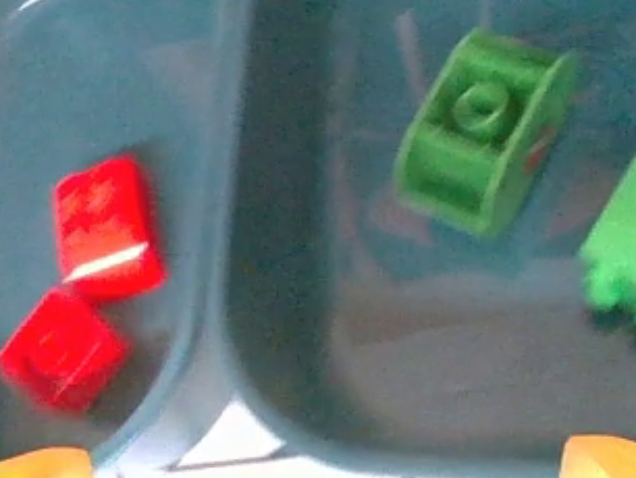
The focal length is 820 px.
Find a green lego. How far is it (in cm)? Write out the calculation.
Pixel: (479, 140)
Edges: (440, 217), (525, 46)
Apparent span = √((525 − 440)² + (217 − 46)²) = 191 px
Physical span ≈ 6.0 cm
Distance = focal length × physical span / apparent span = 820 × 6.0 / 191 = 25.8 cm
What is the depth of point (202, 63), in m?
0.344
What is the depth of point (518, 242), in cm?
27.0
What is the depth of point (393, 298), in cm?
27.5
